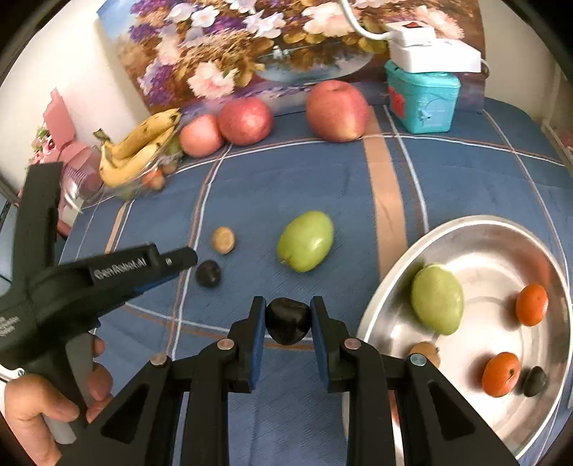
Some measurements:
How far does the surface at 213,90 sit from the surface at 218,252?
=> 26.0cm
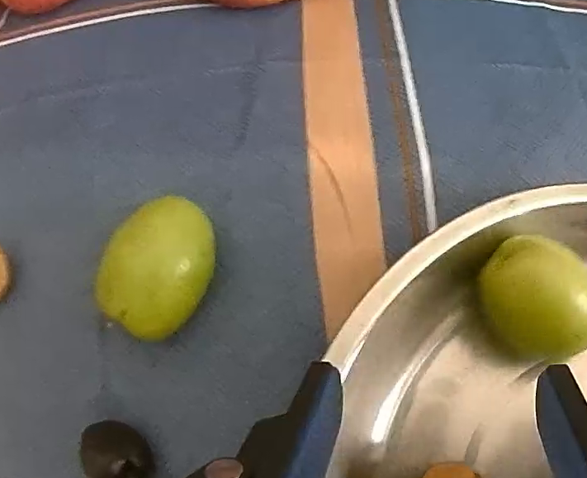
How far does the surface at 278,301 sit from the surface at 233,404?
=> 4.1cm
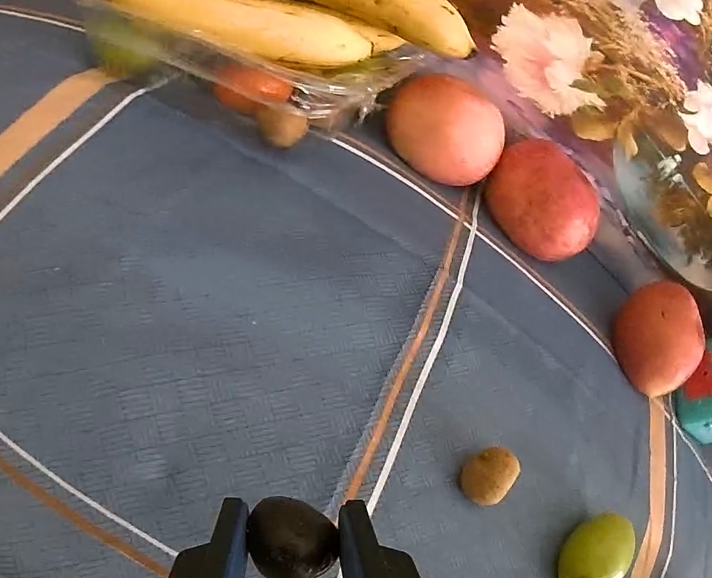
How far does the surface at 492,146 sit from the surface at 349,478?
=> 19.6cm
